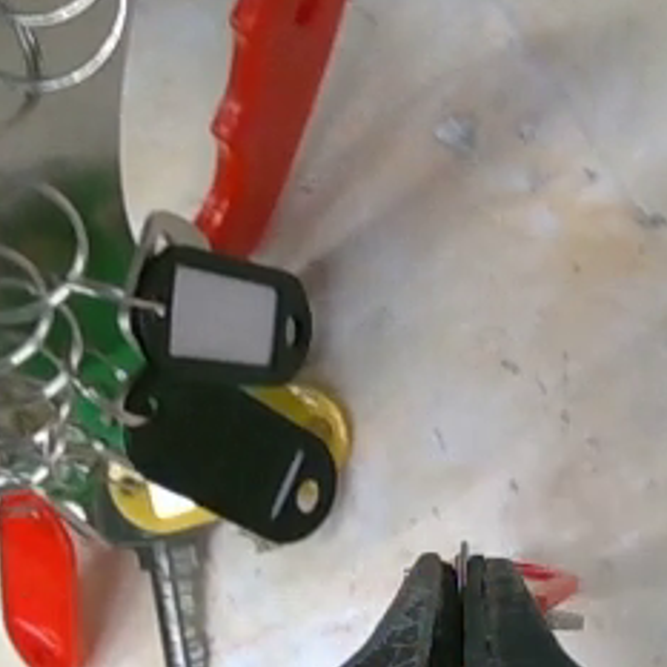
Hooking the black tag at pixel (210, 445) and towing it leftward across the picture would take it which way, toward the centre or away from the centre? away from the centre
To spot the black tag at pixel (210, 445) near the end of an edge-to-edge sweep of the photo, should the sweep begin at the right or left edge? right
